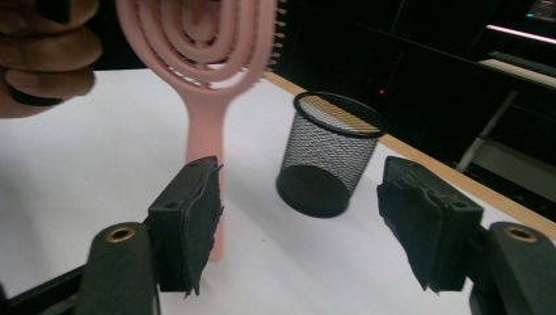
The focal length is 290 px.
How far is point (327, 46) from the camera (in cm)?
165.2
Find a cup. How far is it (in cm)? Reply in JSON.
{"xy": [319, 130], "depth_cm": 23.7}
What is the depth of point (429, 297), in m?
0.230
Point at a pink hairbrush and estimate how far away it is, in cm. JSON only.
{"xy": [188, 36], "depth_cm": 12.6}
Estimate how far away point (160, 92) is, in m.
0.441
